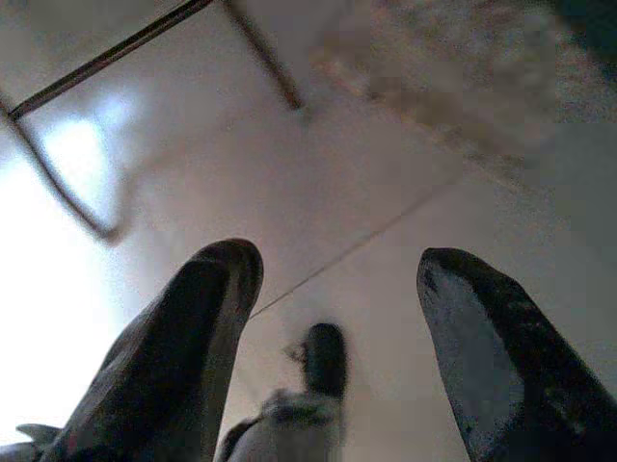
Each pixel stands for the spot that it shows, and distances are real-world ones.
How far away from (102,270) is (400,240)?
0.534m

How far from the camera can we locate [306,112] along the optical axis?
27.34 inches

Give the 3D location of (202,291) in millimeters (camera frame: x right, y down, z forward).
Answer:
(-19, 11, 70)

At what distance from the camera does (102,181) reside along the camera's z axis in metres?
0.725

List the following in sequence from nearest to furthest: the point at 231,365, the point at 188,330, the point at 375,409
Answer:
the point at 188,330
the point at 231,365
the point at 375,409

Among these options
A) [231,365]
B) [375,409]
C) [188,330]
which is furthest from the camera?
[375,409]

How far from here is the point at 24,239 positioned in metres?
0.739

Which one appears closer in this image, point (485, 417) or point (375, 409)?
point (485, 417)

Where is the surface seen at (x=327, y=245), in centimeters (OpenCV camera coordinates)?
(3.5, 3.0, 66.4)

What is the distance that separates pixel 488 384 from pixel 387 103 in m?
0.670

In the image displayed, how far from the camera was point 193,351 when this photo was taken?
61 millimetres

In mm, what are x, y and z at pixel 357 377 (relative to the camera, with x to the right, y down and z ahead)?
(82, 243, 631)

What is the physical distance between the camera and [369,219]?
0.661m

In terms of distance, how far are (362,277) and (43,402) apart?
0.605 meters

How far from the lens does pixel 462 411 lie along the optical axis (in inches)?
3.08

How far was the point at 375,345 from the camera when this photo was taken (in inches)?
24.91

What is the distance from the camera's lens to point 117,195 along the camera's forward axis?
0.718 metres

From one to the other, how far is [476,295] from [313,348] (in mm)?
580

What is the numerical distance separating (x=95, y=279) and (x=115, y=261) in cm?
5.0

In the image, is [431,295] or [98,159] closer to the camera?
[431,295]

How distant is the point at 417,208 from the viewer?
2.145 ft

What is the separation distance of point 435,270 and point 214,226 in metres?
0.629

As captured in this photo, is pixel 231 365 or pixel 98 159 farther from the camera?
pixel 98 159
